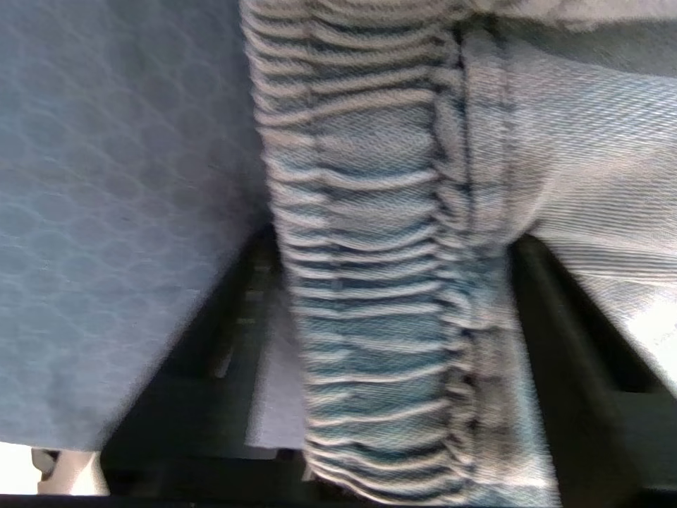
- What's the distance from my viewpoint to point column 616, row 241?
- Roughly 4.3 inches.
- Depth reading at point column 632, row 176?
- Roughly 3.9 inches.
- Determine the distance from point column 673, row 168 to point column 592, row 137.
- Roughly 0.9 inches.
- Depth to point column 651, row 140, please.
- Roughly 3.7 inches.
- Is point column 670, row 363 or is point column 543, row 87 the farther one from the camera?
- Point column 670, row 363.
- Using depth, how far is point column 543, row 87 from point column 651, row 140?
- Roughly 1.1 inches.
